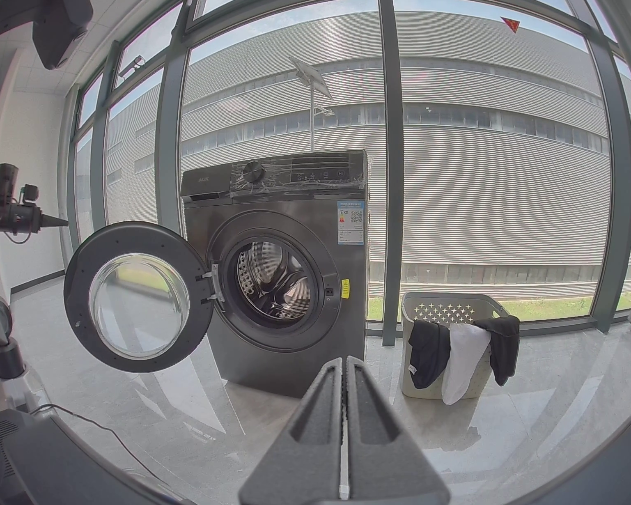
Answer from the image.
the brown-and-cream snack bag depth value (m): Brown-and-cream snack bag not visible
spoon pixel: No spoon in this image
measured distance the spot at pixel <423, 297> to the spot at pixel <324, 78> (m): 1.20
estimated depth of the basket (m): 0.76
